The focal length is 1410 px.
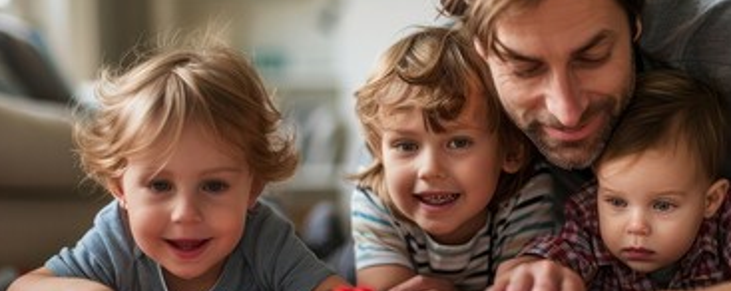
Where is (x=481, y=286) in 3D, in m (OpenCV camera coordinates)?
(0.15, 0.19, 1.88)

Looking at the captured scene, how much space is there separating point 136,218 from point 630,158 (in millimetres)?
593

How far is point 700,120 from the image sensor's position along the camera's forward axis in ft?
5.57

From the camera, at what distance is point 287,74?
5.51 metres

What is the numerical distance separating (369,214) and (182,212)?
29cm

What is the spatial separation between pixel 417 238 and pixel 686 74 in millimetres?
410

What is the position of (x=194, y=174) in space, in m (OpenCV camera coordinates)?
(-0.20, 0.03, 1.69)

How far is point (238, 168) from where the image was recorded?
172 cm

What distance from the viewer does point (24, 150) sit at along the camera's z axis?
262 cm

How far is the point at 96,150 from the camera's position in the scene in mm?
1763

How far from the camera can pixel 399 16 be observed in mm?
5307

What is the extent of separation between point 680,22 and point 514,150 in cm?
28

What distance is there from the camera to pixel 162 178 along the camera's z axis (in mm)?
1699

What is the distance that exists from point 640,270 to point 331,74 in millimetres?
3799

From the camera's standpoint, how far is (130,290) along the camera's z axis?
1.81 meters

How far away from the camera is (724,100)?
177cm

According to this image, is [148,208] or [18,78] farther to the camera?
[18,78]

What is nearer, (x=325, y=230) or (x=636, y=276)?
(x=636, y=276)

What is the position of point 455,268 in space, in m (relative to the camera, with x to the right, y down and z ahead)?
(0.12, 0.16, 1.87)

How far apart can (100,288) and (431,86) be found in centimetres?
46

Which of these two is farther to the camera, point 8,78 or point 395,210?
point 8,78
